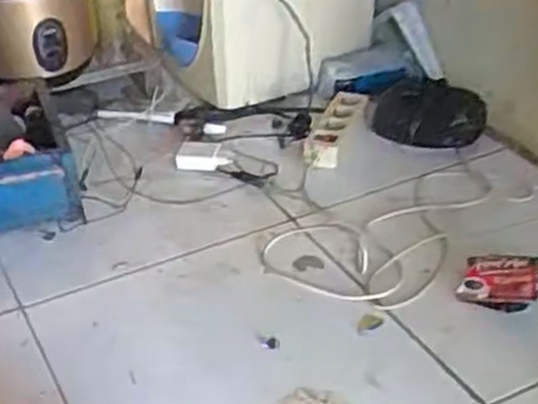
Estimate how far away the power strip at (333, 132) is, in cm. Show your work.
Edge pixels: (350, 92), (313, 167)
True size ≈ 13.0 cm
Apparent size = √((350 − 313)² + (167 − 92)²) = 84 px
Focal length ≈ 800 px
Depth = focal length × true size / apparent size = 800 × 13.0 / 84 = 123.8 cm
